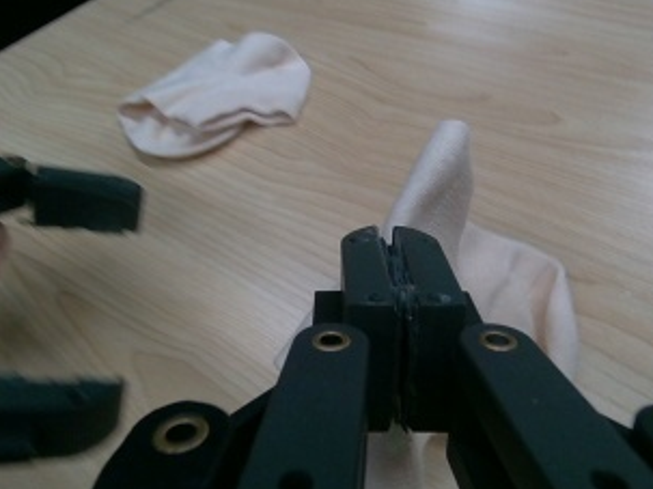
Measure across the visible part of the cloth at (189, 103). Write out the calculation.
Physical size ≈ 12.2 cm
Endpoints: (124, 126), (305, 64)
Size in the image = √((305 − 124)² + (126 − 64)²) = 191 px
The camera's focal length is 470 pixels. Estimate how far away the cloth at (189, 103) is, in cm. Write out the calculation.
Depth = focal length × physical size ÷ size in the image = 470 × 12.2 ÷ 191 = 30.0 cm
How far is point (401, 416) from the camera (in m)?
0.081
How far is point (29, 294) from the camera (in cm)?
22.6
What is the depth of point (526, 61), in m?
0.290
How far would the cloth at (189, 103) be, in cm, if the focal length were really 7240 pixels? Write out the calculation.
Depth = focal length × physical size ÷ size in the image = 7240 × 12.2 ÷ 191 = 462.5 cm
